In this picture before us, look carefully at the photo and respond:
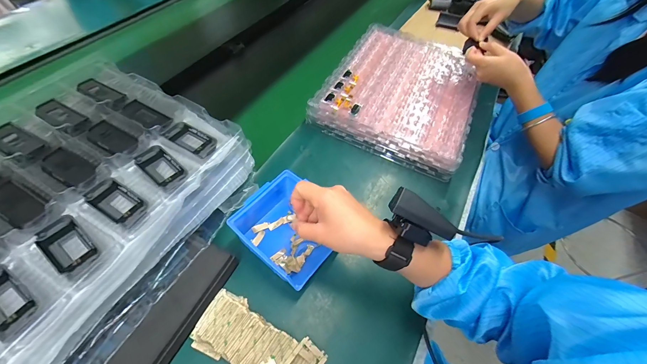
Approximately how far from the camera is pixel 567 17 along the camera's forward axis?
0.62 m

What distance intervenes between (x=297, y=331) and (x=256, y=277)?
0.09m

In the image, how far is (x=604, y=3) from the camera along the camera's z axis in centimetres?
53.4

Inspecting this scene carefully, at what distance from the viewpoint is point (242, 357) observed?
327 mm

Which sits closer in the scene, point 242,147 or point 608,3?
point 242,147

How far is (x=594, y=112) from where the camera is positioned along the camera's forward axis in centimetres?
44.9

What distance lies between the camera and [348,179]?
517mm

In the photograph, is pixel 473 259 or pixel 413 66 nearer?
pixel 473 259

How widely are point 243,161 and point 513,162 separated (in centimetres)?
64.5

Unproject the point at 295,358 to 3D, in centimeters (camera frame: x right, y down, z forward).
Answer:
(-3.4, 22.0, 34.4)

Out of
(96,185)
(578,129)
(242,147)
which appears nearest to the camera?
(96,185)

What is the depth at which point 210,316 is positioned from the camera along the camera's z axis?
1.155 feet

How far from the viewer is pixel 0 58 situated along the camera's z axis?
0.70m

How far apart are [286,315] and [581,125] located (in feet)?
1.84

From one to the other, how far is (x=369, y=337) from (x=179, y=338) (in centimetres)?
23.8

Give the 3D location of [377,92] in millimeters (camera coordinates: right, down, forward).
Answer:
(115, -191, 590)

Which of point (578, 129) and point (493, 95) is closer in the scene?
point (578, 129)

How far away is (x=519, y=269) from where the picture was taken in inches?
11.17

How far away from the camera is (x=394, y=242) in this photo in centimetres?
29.6

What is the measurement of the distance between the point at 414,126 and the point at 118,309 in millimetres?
529

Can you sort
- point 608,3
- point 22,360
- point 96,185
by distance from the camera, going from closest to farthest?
point 22,360, point 96,185, point 608,3

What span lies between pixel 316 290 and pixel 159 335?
0.20 m

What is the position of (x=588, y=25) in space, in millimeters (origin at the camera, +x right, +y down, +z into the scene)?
(527, -310, 548)
